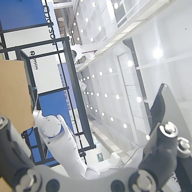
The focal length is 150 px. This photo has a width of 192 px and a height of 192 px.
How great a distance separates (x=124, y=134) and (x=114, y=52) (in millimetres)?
3364

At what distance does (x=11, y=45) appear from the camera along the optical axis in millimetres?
2924

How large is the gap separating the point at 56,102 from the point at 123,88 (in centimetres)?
339.5

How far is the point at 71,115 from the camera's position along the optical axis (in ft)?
10.973

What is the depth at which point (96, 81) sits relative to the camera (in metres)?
7.036

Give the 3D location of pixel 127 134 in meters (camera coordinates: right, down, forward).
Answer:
(1.268, 1.546, 6.418)

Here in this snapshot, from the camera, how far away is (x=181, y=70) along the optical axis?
4.250 metres

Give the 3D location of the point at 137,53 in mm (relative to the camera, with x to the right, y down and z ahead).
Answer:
(1464, -1469, 5301)

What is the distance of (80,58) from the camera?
21.414ft

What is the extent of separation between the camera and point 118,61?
587.7cm

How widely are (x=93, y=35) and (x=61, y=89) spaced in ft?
12.523

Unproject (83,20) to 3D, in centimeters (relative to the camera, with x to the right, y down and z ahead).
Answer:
(-50.2, -308.8, 596.6)

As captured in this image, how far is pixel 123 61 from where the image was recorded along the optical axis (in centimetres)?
571.4

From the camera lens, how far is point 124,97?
6.073m

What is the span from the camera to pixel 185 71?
4166mm

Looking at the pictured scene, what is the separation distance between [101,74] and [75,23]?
242.7cm

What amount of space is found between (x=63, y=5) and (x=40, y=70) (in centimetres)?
368.9

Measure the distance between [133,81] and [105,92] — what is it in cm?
163.1
